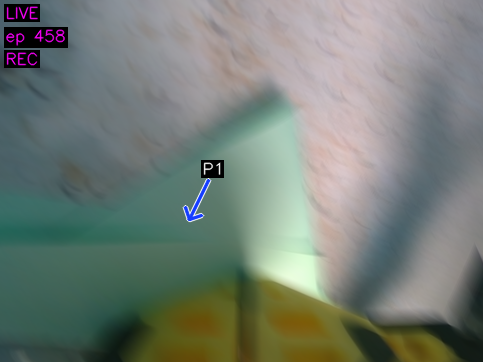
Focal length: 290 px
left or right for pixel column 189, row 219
left
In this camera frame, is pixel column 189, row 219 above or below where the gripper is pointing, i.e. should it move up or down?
up
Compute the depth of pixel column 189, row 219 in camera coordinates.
approx. 7.0 cm
